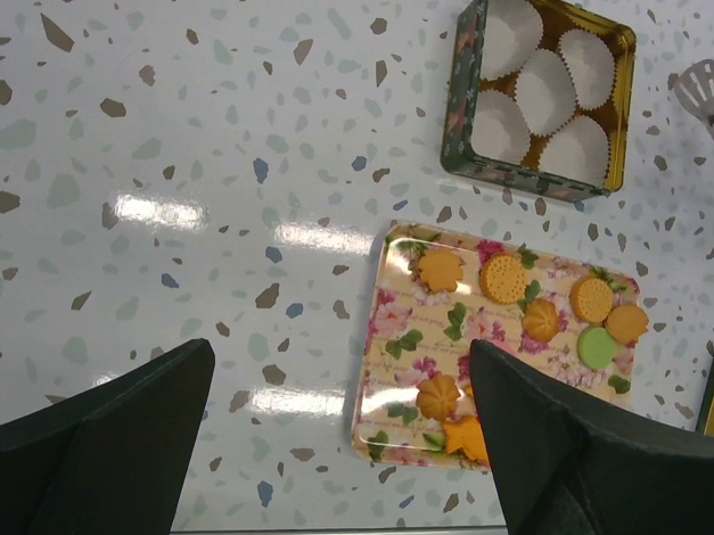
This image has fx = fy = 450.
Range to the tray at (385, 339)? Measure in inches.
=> roughly 15.8 in
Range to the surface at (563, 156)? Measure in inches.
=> roughly 17.3 in
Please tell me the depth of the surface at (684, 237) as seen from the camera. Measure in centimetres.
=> roughly 50.9 cm
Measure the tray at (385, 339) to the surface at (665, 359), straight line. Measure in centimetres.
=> roughly 33.9 cm
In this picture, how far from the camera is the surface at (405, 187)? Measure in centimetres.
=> roughly 41.8 cm
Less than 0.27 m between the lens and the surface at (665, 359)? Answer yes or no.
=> no
